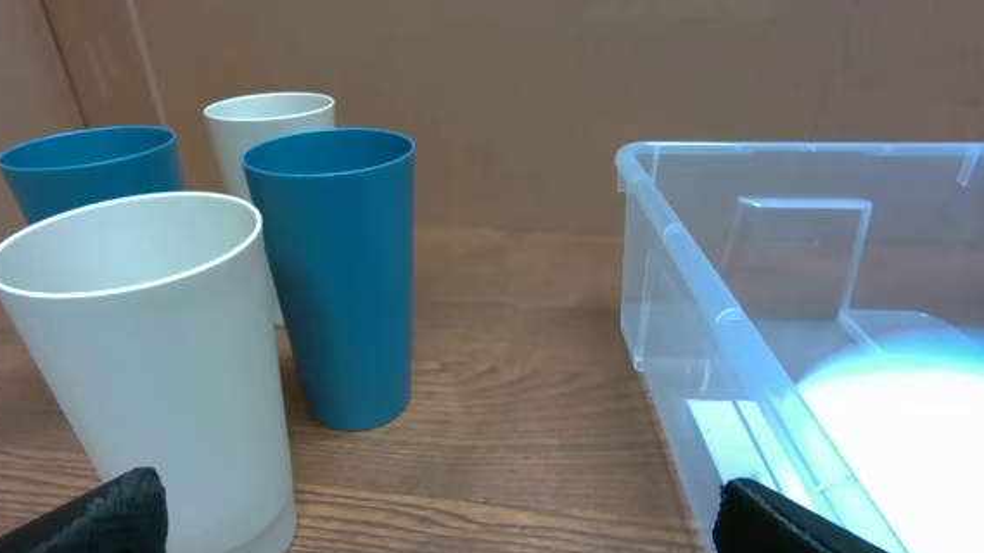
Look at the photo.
Dragging a cursor across the photo from the left edge to the right edge, which would it pass first, the blue cup at [331, 175] or the white cup at [180, 332]? Format: JSON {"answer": "the white cup"}
If this image were spun half a turn, would the gripper appear right of the blue cup at [331, 175]? Format: JSON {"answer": "no"}
Measuring distance in pixels from the image's bottom edge, which of the blue cup at [331, 175] or the white cup at [180, 332] is farther? Format: JSON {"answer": "the blue cup"}
